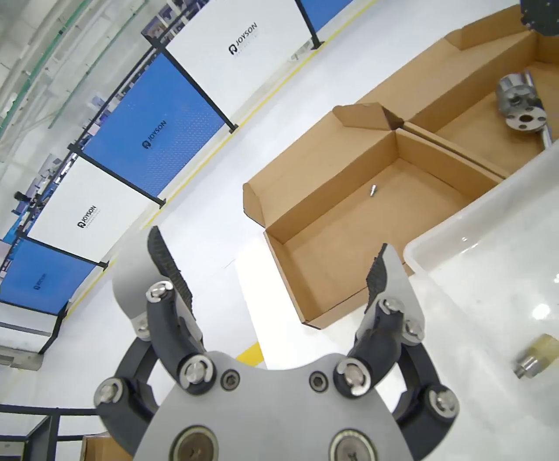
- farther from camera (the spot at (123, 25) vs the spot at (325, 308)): the spot at (123, 25)
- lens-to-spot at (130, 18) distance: 3.33 m
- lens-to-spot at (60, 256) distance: 2.73 m
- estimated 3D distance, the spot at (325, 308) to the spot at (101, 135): 2.85 m
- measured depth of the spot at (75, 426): 1.66 m
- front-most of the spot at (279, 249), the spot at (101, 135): the spot at (279, 249)
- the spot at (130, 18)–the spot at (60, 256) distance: 4.21 m
